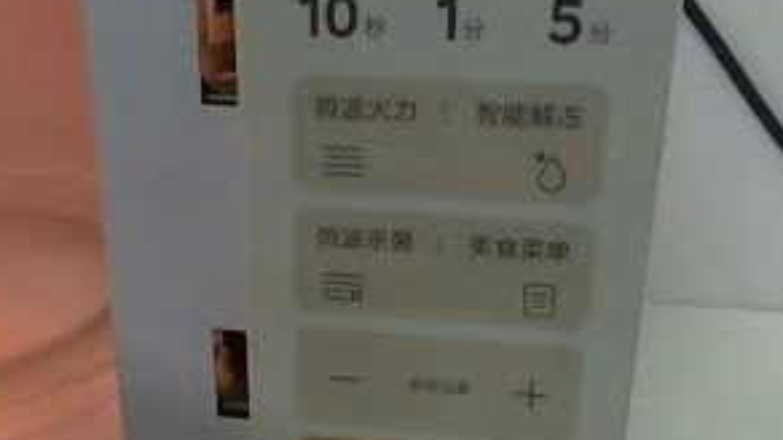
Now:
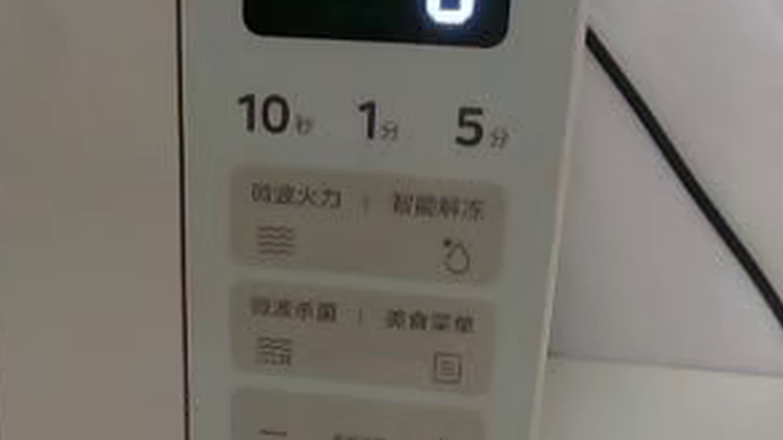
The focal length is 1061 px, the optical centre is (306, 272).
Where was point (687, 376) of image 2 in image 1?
[761, 319]
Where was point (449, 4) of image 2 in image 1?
out of view
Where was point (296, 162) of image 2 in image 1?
[366, 70]
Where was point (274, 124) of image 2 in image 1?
[341, 27]
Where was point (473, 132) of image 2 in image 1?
[569, 28]
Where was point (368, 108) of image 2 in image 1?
[448, 4]
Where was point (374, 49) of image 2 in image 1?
out of view
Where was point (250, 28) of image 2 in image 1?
out of view
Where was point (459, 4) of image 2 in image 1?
out of view
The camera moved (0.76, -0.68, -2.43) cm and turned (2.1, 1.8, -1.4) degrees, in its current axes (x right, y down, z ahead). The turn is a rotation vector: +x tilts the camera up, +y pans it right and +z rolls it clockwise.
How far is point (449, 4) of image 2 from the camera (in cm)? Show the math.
Same point in image 1: out of view, so can't triangulate
Depth ≈ 20.1 cm
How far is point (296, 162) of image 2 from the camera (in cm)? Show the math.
Same point in image 1: (366, 70)
Lens distortion: small
With the camera's turn undone = (366, 70) rotated by (-2.1, -1.8, 1.4) degrees = (337, 111)
Parallax in y = 111 − 162 = -51 px
Pixels from centre = 111 − 272 = -161 px
Depth = (focal length × move down − pixels from centre × move ahead) ÷ parallax = (1061 × (-0.68) − (-161) × (-2.43)) ÷ (-51) = (-721.48 − 391.23) ÷ (-51) = -1112.71 ÷ (-51) = 21.8 cm
